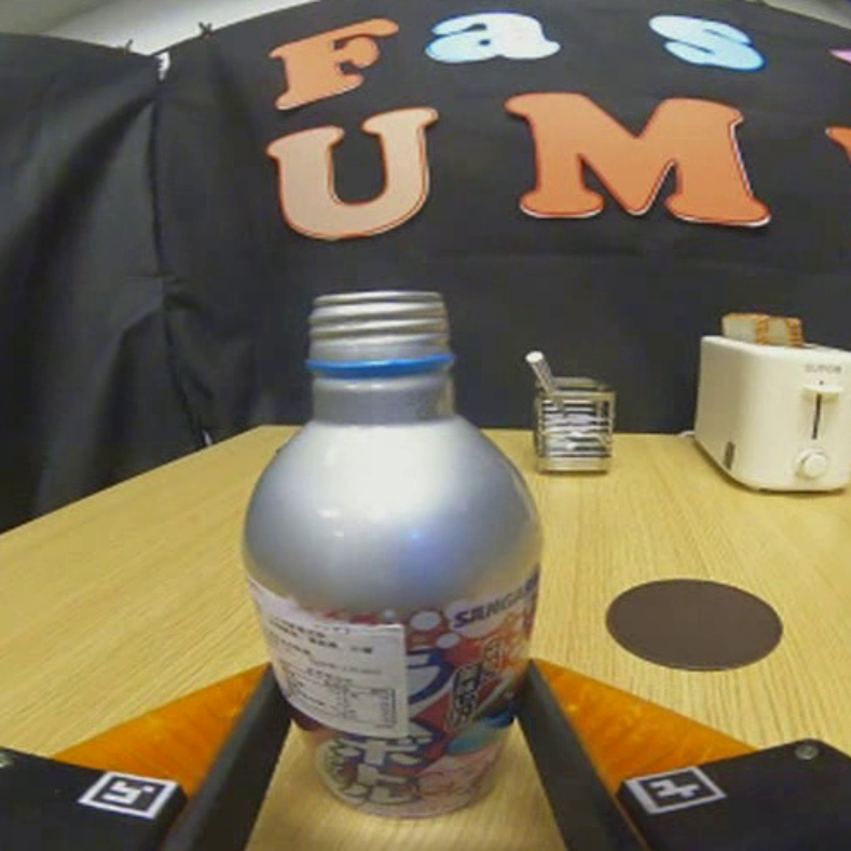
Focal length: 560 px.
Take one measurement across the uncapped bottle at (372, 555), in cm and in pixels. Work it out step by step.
Real span ~ 6.3 cm
Edges: (244, 555), (538, 555)
Apparent span = 538 - 244 = 294 px
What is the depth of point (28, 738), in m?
0.20
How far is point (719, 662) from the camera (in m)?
0.22
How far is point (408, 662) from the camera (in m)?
0.11
